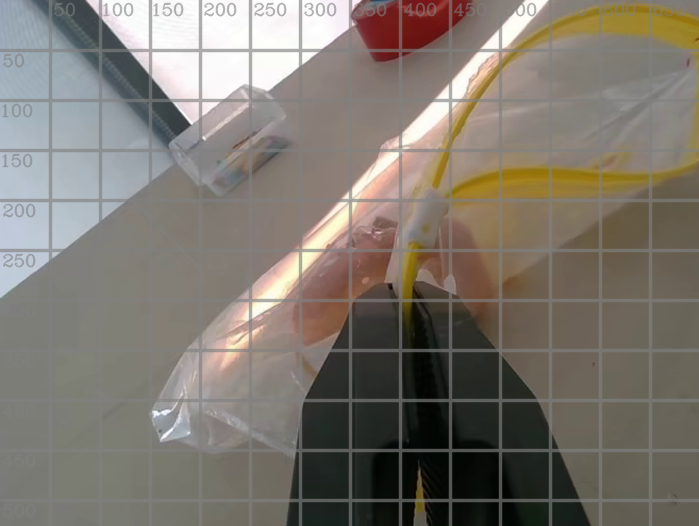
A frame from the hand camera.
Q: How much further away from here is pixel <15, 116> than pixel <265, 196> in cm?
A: 36.3
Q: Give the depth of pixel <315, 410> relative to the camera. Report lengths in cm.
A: 6.6
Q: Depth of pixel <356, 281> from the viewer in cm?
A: 18.1
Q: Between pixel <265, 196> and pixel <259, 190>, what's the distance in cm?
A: 2.3
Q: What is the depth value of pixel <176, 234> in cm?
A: 43.8
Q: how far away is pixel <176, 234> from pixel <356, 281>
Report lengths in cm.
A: 30.7
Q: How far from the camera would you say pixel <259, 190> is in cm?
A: 40.4
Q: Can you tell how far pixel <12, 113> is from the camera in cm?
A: 74.5
